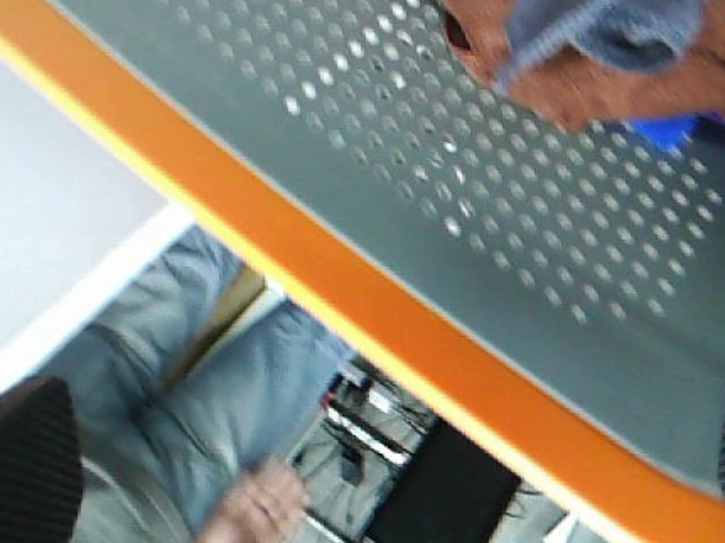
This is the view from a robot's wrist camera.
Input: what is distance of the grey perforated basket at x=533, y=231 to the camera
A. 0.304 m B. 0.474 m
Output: A
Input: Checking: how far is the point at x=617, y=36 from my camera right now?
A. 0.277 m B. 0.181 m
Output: A
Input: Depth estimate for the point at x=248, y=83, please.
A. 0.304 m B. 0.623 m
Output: A
